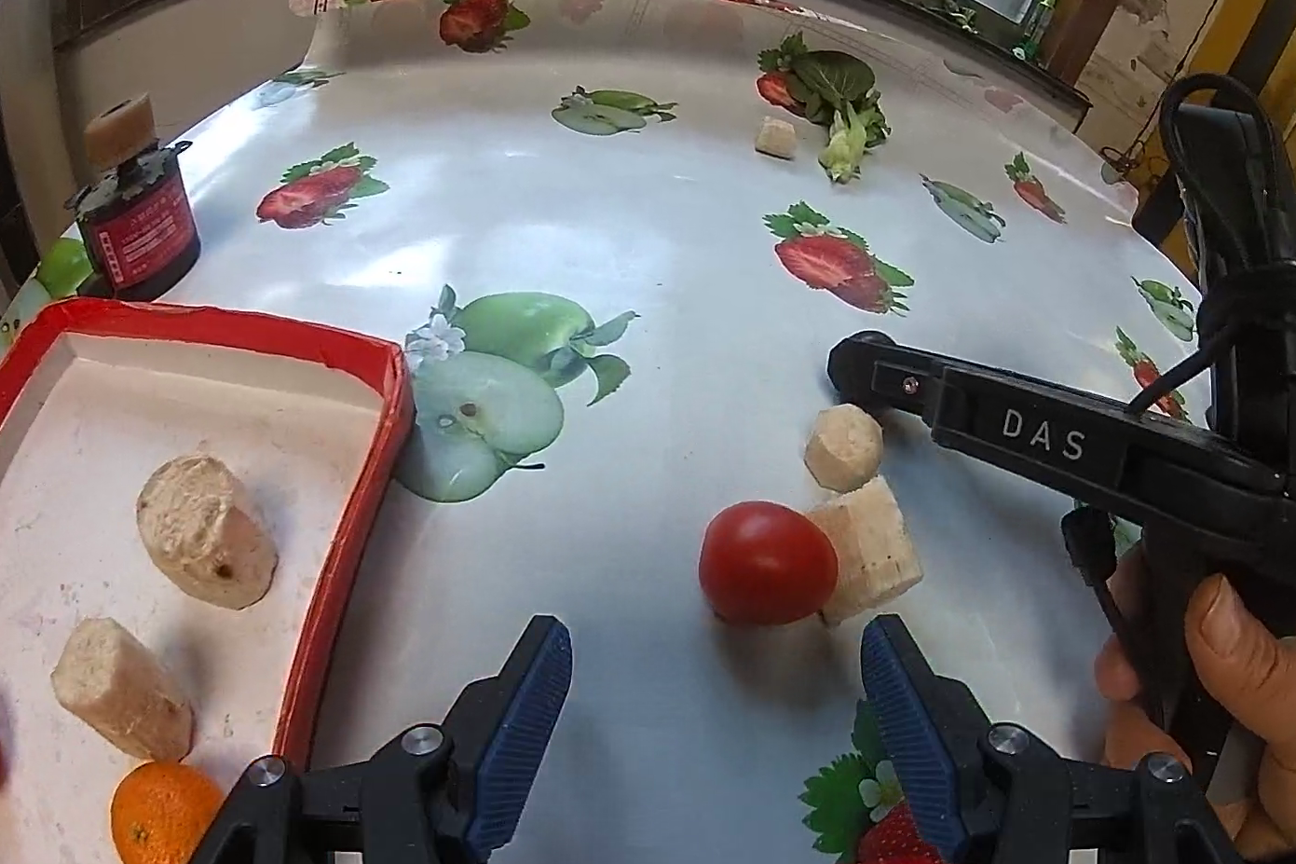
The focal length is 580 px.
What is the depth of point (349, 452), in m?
0.143
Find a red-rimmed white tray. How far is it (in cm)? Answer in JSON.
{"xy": [295, 435], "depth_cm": 14.0}
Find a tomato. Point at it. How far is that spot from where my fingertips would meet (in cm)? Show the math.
Where the fingertips would meet: pixel (713, 627), depth ≈ 13.1 cm
Tomato: pixel (767, 566), depth ≈ 13.5 cm
Forward = object depth - fingertip depth = 13.5 - 13.1 = 0.4 cm
Right of the fingertips ≈ 1.3 cm
Down from the fingertips ≈ -1.4 cm
Distance = √(forward² + right² + down²) = √(0.4² + 1.3² + (-1.4)²) = 2.0 cm
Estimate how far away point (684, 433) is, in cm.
18.0
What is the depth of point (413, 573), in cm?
13.3
